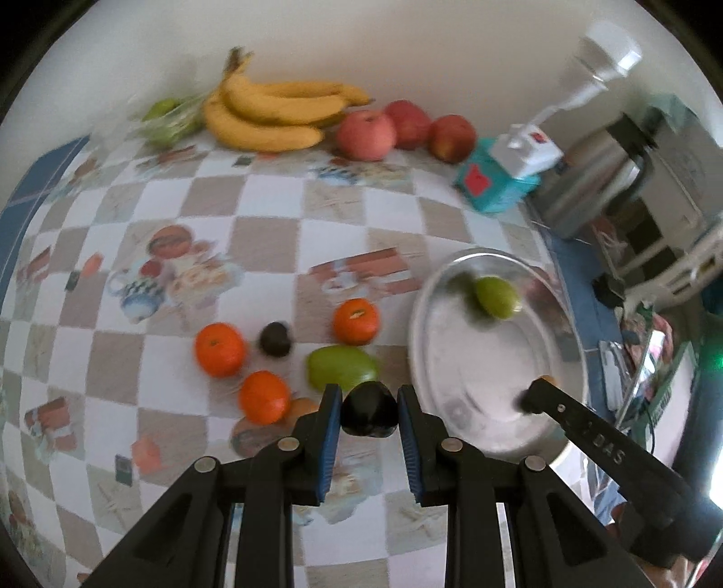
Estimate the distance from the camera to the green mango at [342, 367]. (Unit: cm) 19.0 centimeters.
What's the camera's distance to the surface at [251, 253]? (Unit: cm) 23.4 centimeters.
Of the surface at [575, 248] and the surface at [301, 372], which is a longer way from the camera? The surface at [575, 248].
